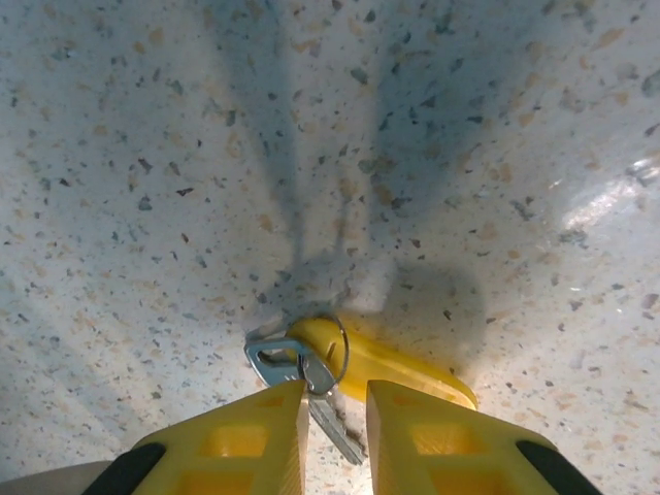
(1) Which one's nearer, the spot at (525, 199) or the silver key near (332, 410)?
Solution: the spot at (525, 199)
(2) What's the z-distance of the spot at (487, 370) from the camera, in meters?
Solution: 0.093 meters
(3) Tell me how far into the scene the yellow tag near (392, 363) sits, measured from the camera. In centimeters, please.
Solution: 9.6 centimeters
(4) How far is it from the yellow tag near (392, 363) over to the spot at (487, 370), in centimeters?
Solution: 2.2 centimeters
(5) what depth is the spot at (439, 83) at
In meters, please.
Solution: 0.066 meters
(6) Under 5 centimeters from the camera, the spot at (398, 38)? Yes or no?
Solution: no
